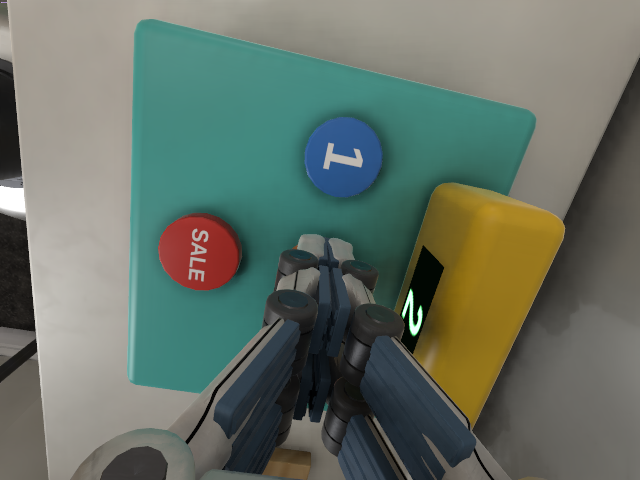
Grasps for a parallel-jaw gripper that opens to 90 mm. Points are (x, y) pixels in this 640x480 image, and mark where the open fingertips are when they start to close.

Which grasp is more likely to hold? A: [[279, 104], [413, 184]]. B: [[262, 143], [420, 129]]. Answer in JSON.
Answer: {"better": "B", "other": "blocked"}

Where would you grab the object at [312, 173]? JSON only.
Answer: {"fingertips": [[301, 201], [386, 107]]}

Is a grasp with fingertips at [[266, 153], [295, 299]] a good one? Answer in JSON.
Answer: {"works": false, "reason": "misses"}

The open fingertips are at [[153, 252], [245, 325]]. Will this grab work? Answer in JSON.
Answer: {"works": false, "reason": "slips"}

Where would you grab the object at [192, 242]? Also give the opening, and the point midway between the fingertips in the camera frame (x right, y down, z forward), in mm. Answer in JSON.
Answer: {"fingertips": [[151, 209], [251, 285]], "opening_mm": 62, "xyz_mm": [-60, 5, 167]}

